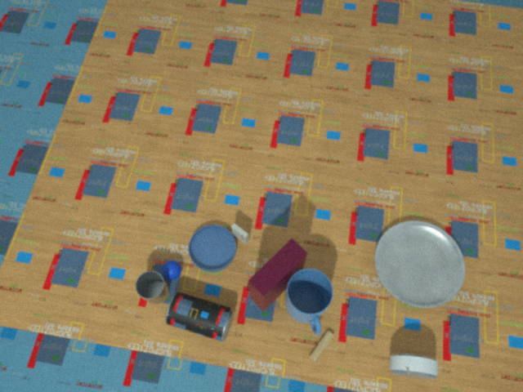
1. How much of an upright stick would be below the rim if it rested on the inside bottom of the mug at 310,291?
105 mm.
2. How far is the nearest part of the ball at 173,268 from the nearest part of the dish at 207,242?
26 mm.
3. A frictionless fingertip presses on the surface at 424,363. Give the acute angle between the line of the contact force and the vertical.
10 degrees.
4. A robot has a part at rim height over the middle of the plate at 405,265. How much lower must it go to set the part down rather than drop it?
18 mm.
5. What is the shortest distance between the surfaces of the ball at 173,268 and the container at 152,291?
6 mm.
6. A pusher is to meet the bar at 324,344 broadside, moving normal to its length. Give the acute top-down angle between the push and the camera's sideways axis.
38 degrees.
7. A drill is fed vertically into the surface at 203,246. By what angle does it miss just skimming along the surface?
90 degrees.
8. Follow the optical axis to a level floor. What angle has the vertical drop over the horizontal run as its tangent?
67 degrees.
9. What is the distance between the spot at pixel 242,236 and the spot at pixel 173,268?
154 mm.
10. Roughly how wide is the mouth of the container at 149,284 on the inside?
53 mm.
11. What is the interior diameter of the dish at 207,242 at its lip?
98 mm.
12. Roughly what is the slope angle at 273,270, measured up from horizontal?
0 degrees.
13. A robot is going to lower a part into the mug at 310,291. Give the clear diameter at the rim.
82 mm.
